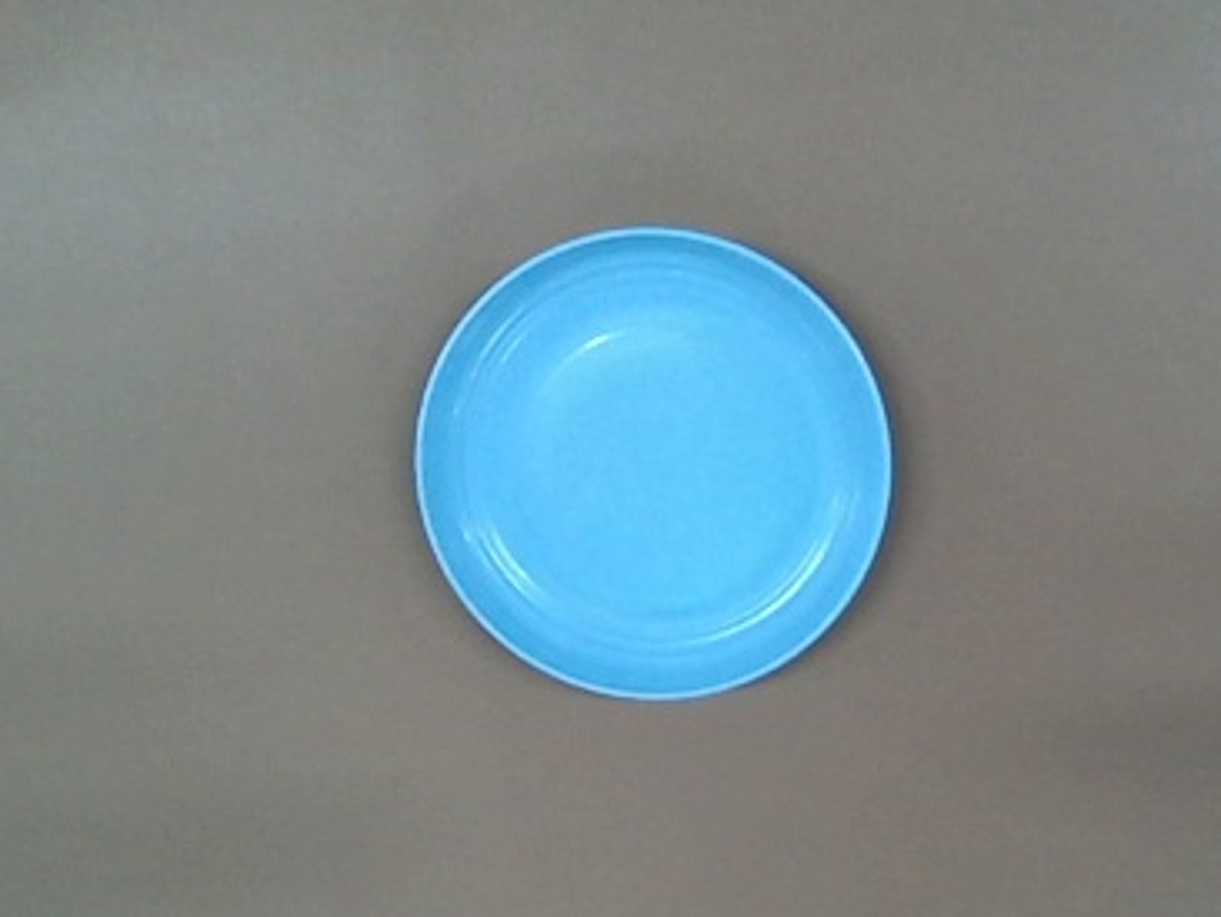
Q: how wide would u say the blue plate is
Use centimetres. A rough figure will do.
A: 20cm
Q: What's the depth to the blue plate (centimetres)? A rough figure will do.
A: 55cm
